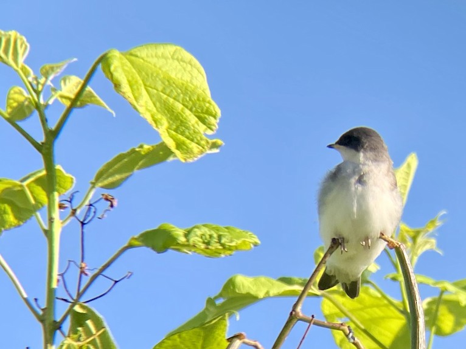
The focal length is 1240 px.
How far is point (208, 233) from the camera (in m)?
0.93
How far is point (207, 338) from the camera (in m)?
0.87
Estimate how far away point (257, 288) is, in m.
1.12
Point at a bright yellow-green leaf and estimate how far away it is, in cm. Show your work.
Position in the image: (196, 240)
Endpoints: (131, 238), (258, 240)
Span in pixels = sqrt((258 - 131)^2 + (240 - 238)^2) = 127 px
Real span ≈ 9.5 cm
Depth = focal length * real span / span in pixels = 1240 * 9.5 / 127 = 92.8 cm
